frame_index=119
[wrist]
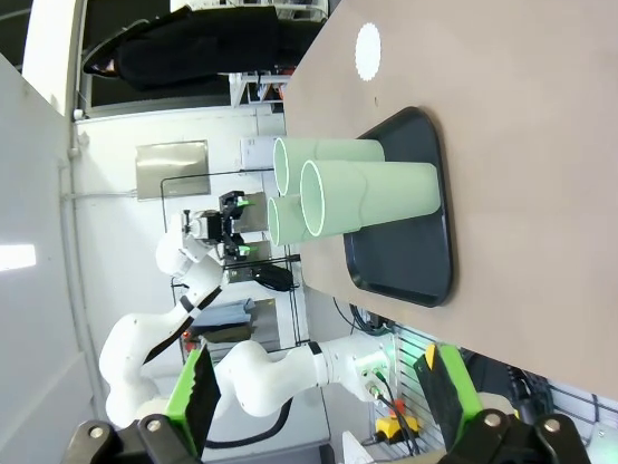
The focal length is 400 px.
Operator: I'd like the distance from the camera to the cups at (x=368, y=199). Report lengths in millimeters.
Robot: 440
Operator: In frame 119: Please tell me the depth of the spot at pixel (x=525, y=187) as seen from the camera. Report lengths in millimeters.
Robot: 345
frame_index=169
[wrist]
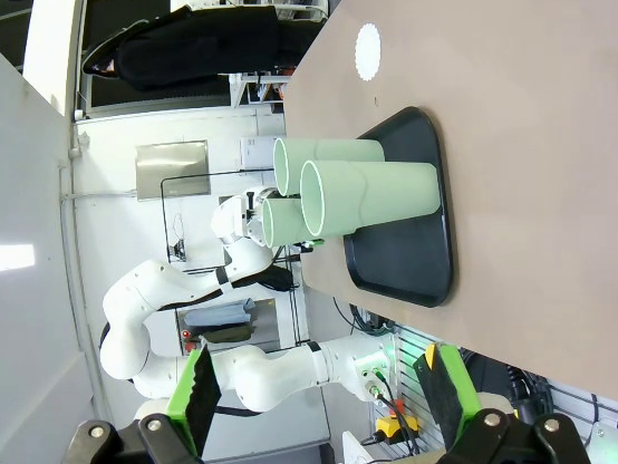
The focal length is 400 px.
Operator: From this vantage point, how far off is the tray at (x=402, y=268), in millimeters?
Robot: 596
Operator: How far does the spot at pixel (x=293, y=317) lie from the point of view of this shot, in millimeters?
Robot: 4490
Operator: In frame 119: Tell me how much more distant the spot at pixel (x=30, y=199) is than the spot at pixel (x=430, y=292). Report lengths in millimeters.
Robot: 2302
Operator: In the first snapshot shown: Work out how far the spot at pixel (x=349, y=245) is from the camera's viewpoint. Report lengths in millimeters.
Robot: 778
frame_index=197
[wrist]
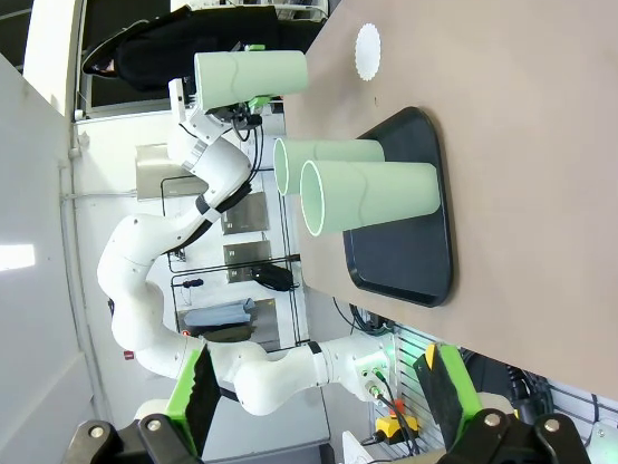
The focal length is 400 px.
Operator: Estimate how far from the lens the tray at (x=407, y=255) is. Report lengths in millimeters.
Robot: 577
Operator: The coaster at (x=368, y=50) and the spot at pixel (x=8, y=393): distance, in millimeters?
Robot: 2760
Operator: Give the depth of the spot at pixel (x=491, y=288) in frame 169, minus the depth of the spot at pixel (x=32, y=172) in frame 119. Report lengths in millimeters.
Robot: -2478
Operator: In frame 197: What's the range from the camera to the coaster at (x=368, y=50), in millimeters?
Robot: 614
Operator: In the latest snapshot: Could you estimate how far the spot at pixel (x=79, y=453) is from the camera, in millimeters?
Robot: 82
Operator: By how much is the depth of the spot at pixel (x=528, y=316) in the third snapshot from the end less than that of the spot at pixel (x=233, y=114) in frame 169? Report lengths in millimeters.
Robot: 4069
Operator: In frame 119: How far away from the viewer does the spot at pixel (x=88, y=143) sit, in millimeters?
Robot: 3923
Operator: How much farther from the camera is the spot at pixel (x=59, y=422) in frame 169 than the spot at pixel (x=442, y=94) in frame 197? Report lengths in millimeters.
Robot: 2117
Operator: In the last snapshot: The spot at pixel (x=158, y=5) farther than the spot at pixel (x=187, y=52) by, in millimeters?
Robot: 1757
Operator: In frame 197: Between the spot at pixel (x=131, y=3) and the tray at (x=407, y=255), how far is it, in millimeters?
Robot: 4720
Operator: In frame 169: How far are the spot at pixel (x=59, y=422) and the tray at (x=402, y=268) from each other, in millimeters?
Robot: 3265
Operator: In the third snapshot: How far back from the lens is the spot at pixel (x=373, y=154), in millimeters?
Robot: 605
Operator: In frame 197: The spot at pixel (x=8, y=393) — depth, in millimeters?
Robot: 1939
